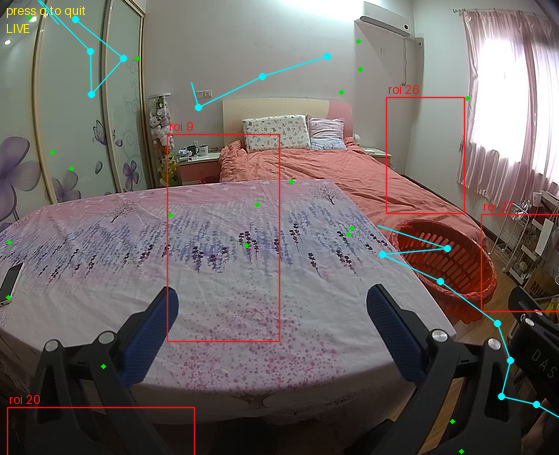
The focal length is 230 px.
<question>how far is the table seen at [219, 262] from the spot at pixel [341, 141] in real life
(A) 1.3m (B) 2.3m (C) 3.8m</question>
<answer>(B) 2.3m</answer>
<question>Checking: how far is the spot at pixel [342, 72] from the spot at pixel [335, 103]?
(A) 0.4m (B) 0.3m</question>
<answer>(A) 0.4m</answer>
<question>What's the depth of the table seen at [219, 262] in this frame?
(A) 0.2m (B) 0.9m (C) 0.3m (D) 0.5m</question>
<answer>(C) 0.3m</answer>
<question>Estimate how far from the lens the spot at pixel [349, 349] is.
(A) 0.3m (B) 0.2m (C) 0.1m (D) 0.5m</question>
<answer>(B) 0.2m</answer>
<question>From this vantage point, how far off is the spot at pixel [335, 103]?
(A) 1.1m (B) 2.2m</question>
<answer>(B) 2.2m</answer>
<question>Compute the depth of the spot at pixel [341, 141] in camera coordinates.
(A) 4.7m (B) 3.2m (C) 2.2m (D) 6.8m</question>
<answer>(C) 2.2m</answer>
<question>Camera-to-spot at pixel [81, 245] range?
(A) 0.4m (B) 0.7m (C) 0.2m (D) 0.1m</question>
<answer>(A) 0.4m</answer>
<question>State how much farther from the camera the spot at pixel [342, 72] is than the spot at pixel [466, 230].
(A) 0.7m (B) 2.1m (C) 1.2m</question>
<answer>(C) 1.2m</answer>
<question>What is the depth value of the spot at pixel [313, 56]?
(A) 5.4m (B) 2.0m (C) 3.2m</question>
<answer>(B) 2.0m</answer>
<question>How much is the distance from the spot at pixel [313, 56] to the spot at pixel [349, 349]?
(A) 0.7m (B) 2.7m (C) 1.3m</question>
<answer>(B) 2.7m</answer>
